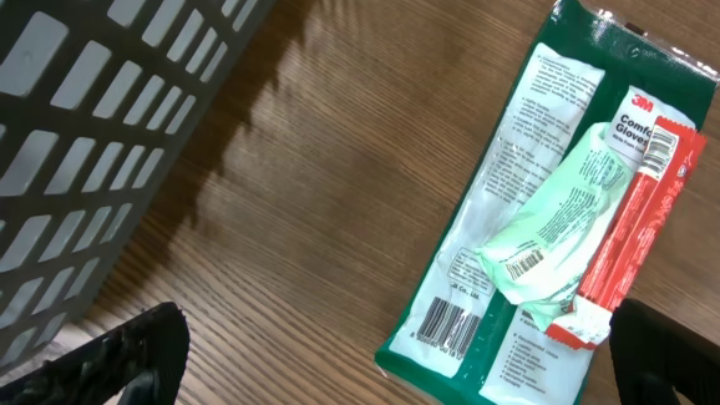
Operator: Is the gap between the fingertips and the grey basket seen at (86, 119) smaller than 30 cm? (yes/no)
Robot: Yes
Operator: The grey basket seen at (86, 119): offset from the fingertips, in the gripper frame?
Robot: 13.5 cm left, 2.0 cm up, 9.6 cm forward
